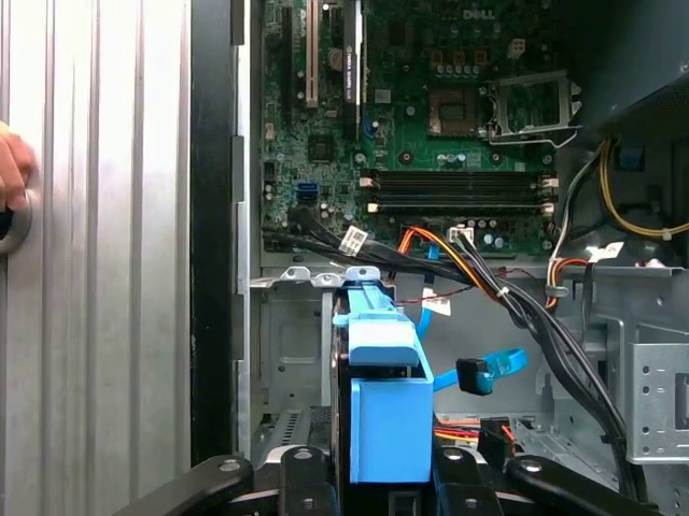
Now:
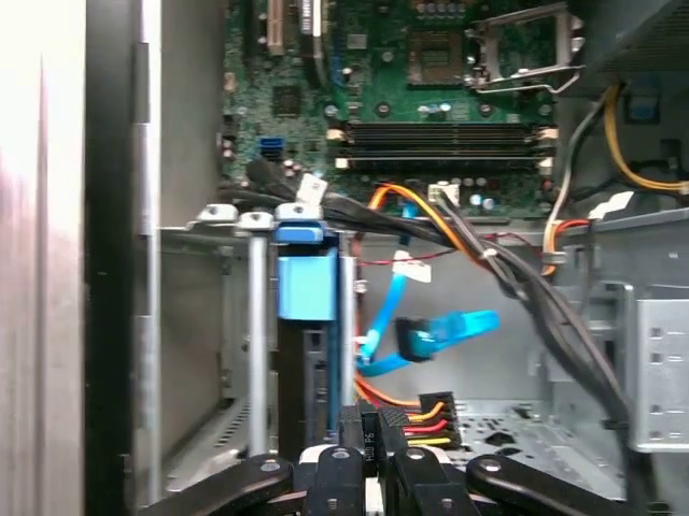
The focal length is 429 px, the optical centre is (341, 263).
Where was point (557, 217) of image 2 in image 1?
[557, 255]
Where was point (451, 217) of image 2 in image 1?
[470, 259]
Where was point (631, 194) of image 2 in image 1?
[622, 243]
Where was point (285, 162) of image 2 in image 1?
[321, 205]
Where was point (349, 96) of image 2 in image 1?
[376, 145]
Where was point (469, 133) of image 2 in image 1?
[482, 181]
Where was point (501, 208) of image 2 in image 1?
[509, 245]
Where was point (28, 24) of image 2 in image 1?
[79, 72]
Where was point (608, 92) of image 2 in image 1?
[602, 146]
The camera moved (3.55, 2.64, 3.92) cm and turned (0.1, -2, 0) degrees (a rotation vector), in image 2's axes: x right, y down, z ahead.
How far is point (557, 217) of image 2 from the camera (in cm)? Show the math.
Match in image 1: (557, 255)
Lens distortion: small
With the camera's turn undone = (557, 255) rotated by (-0.1, 2, 0) degrees = (576, 256)
Shift in y = 256 − 217 = 39 px
Pixels from centre = 256 − 263 = -7 px
Depth = (focal length × move down − pixels from centre × move ahead) / shift = (429 × 2.64 − (-7) × 3.92) / 39 = (1132.56 − (-27.44)) / 39 = 1160 / 39 = 29.7 cm
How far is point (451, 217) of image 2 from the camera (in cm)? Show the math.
Match in image 1: (470, 259)
Lens distortion: small
With the camera's turn undone = (470, 259) rotated by (-0.1, 2, 0) degrees = (487, 260)
Shift in y = 260 − 217 = 43 px
Pixels from centre = 260 − 263 = -3 px
Depth = (focal length × move down − pixels from centre × move ahead) / shift = (429 × 2.64 − (-3) × 3.92) / 43 = (1132.56 − (-11.76)) / 43 = 1144.32 / 43 = 26.6 cm
